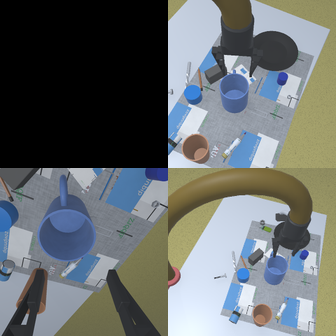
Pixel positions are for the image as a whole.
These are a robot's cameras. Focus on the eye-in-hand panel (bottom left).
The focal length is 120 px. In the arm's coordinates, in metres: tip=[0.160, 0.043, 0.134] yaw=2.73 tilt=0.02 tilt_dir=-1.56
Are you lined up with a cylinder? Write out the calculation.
Cylinder: at (0, 215)
Going straight down, the gripper lands at: (72, 216)
Gap right in the picture: about -0.141 m
Gap up in the picture: about 0.014 m
Picture right, in the arm's axes = (cos(yaw), sin(yaw)) = (cos(2.73), sin(2.73)) = (-0.916, 0.400)
Picture up, in the arm's axes = (-sin(yaw), cos(yaw)) = (-0.400, -0.916)
Move = gap right * picture right + gap up * picture up = -0.141 * (-0.916, 0.400) + 0.014 * (-0.400, -0.916) = (0.124, -0.069) m
Target = tip + move = (0.160, 0.043) + (0.124, -0.069) = (0.284, -0.026) m
Length of the move = sqrt(0.124^2 + (-0.069)^2) = 0.142 m
Lined up (within 0.02 m)? 0.142 >= 0.02, so no
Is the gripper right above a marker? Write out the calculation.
Marker: at (69, 268)
Going straight down, the gripper lands at: (72, 216)
Gap right in the picture: about -0.005 m
Gap up in the picture: about -0.147 m
Picture right, in the arm's axes = (cos(yaw), sin(yaw)) = (cos(2.73), sin(2.73)) = (-0.916, 0.400)
Picture up, in the arm's axes = (-sin(yaw), cos(yaw)) = (-0.400, -0.916)
Move = gap right * picture right + gap up * picture up = -0.005 * (-0.916, 0.400) + (-0.147) * (-0.400, -0.916) = (0.063, 0.133) m
Target = tip + move = (0.160, 0.043) + (0.063, 0.133) = (0.223, 0.176) m
Length of the move = sqrt(0.063^2 + 0.133^2) = 0.147 m
Lined up (within 0.02 m)? 0.147 >= 0.02, so no
